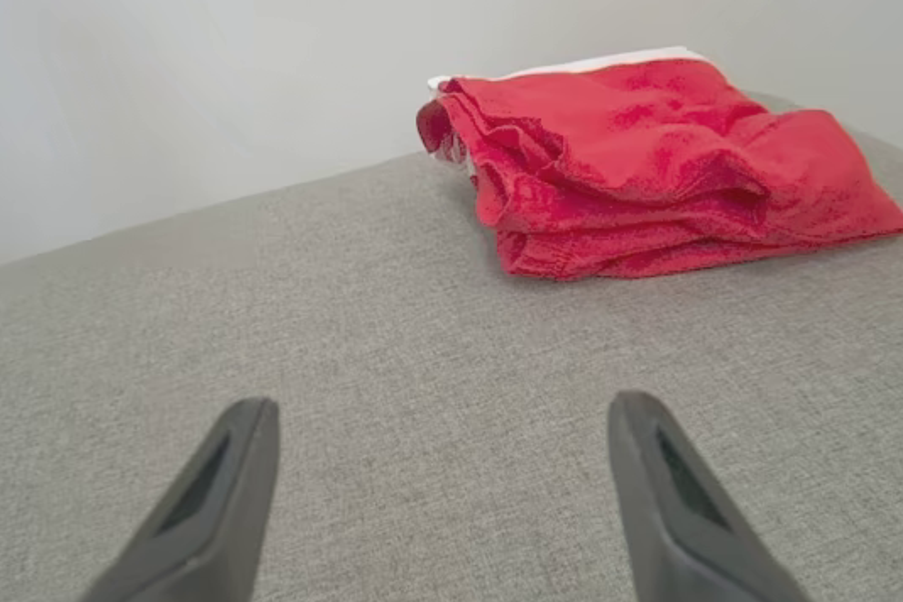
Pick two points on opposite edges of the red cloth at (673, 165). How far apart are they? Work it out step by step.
Real size ≈ 14.2 cm
Edges: (475, 184), (858, 149)
Size in pixels = √((858 - 475)² + (184 - 149)²) = 385 px
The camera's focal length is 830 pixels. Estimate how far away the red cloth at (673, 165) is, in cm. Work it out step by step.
Distance from the camera = focal length × real size / size in pixels = 830 × 14.2 / 385 = 30.6 cm
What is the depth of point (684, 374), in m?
0.262
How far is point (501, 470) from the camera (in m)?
0.237
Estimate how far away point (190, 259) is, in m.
0.380
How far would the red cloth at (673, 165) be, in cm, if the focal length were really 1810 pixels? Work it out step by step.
Distance from the camera = focal length × real size / size in pixels = 1810 × 14.2 / 385 = 66.8 cm
